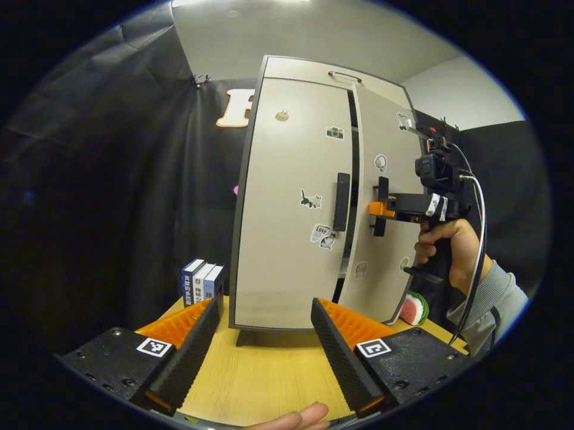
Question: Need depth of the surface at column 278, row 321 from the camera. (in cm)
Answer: It's 44.1 centimeters away.

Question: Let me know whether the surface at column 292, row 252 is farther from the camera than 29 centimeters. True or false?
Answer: true

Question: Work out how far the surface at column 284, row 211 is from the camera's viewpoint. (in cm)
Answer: Somewhere near 41.3 centimeters.

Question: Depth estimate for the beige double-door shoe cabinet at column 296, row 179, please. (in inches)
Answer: Roughly 16.2 inches.

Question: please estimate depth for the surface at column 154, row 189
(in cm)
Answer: About 59.7 centimeters.

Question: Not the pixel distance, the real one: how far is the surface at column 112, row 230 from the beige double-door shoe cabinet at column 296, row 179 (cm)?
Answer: It's about 54.0 centimeters.

